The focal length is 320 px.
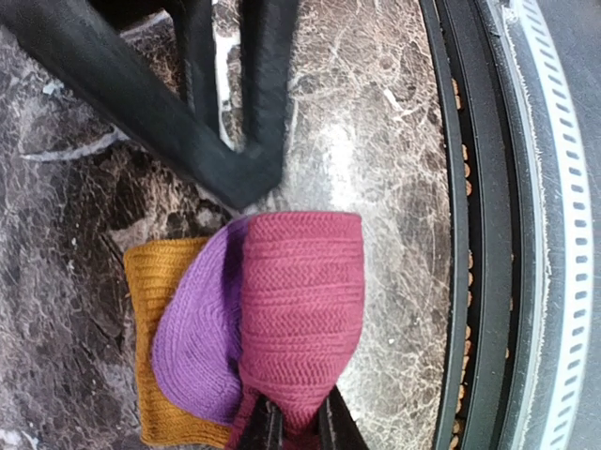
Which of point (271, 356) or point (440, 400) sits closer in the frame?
point (271, 356)

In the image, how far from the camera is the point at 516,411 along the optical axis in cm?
12.3

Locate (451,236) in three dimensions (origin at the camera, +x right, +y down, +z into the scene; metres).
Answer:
(0.067, 0.004, 0.126)

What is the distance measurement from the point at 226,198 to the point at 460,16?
17.9cm

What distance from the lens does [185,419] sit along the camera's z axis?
0.307ft

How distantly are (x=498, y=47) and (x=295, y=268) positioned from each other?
183mm

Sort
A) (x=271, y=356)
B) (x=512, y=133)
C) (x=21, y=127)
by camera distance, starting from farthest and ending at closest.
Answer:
(x=512, y=133)
(x=21, y=127)
(x=271, y=356)

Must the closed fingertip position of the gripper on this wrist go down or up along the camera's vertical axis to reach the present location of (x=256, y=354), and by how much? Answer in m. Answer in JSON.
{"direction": "up", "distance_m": 0.019}

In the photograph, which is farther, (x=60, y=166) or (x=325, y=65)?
(x=325, y=65)

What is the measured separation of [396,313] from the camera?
0.387 ft

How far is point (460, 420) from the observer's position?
0.406ft

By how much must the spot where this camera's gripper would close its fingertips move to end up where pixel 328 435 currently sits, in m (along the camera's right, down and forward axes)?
(0.006, -0.006, -0.030)

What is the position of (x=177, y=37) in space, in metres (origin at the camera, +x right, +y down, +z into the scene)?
(-0.037, -0.061, 0.087)

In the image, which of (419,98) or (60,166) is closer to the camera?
(60,166)

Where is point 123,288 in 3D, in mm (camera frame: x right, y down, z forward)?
(-59, 22, 101)

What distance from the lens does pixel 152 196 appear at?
106 mm

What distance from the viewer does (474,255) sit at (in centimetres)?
13.0

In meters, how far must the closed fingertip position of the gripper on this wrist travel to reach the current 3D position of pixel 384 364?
0.042

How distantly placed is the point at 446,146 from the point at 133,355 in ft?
0.502

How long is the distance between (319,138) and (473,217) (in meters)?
0.078

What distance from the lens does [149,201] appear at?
0.106 metres

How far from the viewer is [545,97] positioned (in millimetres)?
146

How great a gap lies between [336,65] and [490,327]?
0.449ft

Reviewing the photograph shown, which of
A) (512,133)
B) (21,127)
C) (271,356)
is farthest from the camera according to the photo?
(512,133)

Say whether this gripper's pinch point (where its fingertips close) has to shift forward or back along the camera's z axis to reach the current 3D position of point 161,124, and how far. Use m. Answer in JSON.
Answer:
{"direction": "back", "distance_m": 0.035}

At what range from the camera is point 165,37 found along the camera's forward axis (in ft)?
0.369

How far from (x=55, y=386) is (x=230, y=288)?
0.281 feet
